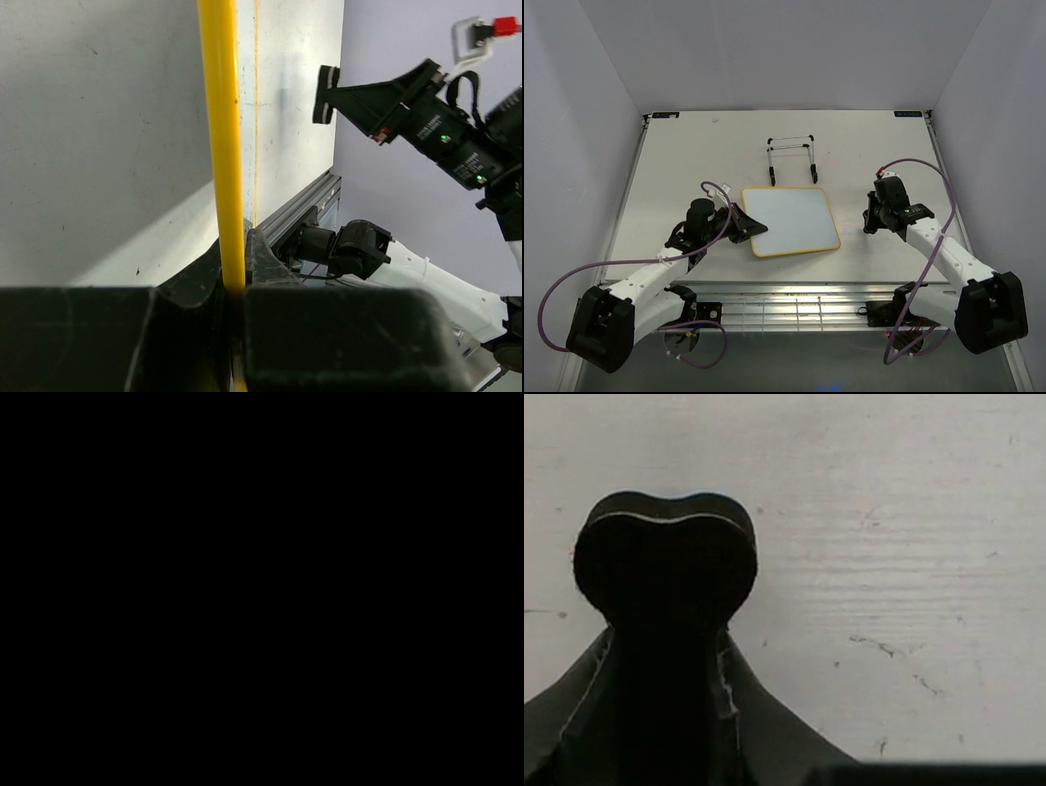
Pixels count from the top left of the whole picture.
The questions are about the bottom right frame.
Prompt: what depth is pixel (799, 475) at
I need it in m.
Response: 0.200 metres

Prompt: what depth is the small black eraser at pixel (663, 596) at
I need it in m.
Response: 0.134 metres

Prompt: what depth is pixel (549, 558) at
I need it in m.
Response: 0.201 metres

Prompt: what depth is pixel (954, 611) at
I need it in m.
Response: 0.216 metres

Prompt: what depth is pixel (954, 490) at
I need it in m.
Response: 0.205 metres

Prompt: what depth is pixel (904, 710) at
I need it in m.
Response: 0.225 metres

